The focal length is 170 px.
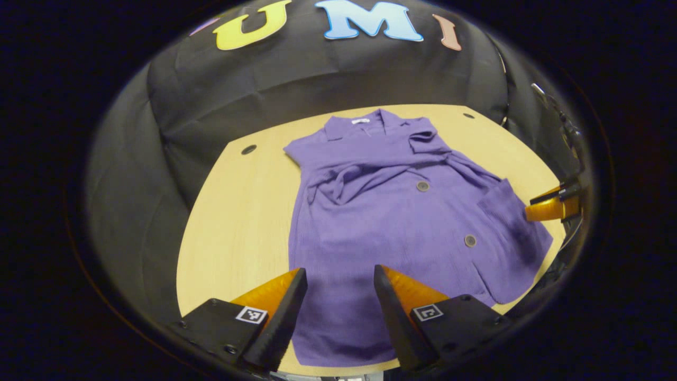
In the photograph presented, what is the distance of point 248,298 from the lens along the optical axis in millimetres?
79

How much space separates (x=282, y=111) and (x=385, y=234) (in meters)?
0.638

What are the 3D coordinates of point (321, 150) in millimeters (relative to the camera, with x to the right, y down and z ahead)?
(-39, -116, 379)

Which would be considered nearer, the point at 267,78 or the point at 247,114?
the point at 267,78

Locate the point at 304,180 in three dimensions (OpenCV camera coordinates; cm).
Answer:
(-6.0, -3.0, 30.2)

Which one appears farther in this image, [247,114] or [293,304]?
[247,114]

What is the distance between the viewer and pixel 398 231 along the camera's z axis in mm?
223

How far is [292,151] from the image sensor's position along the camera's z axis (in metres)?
0.397

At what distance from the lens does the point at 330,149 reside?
379 mm

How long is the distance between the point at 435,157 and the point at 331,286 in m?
0.319

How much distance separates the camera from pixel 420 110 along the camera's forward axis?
1.828ft

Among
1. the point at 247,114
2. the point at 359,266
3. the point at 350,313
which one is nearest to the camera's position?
the point at 350,313

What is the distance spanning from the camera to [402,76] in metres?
0.494

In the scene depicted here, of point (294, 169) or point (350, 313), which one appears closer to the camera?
point (350, 313)

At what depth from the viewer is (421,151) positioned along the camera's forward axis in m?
0.305

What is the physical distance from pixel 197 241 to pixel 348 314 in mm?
351

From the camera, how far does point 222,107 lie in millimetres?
510

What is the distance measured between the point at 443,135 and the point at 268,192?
506 mm

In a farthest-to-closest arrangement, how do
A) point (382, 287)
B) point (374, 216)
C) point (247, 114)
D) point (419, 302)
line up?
point (247, 114), point (374, 216), point (382, 287), point (419, 302)

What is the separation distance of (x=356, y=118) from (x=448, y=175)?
0.370m

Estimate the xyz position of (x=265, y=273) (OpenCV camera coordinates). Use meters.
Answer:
(-0.108, 0.135, 0.211)

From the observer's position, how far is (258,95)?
0.505 m

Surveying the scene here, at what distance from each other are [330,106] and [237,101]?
15.54 inches
